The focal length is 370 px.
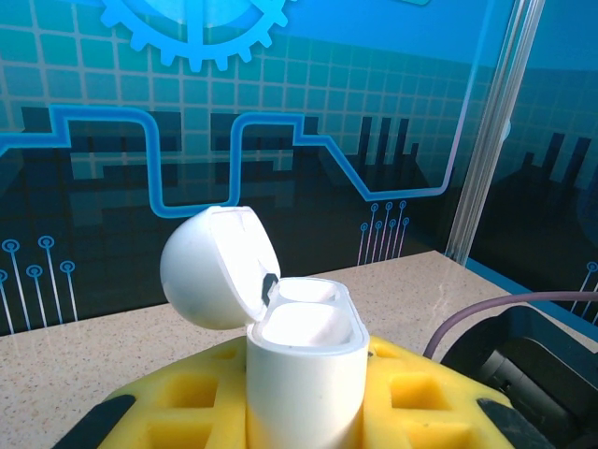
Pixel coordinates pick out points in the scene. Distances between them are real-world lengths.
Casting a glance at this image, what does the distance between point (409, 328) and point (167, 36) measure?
0.53 m

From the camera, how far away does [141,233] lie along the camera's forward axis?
0.52m

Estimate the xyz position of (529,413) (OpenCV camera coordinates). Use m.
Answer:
(0.114, 0.094, 0.178)

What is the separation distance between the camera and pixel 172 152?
50.0cm

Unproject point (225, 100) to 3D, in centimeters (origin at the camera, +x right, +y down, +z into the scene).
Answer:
(-10.2, -17.2, 50.8)

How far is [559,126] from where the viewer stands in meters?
0.66

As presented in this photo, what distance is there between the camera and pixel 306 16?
0.52 metres

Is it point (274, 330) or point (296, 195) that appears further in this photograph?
point (296, 195)

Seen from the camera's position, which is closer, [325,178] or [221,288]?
[221,288]

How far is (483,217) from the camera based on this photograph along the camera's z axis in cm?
80.9

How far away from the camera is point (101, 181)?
470mm

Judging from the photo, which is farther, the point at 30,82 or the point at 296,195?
the point at 296,195

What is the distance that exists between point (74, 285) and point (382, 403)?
0.55 meters

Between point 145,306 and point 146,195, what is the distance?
180 mm

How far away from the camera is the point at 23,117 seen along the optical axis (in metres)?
0.41

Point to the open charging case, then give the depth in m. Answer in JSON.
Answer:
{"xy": [304, 360], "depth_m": 0.053}

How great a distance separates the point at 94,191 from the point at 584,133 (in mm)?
786

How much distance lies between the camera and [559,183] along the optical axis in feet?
2.19
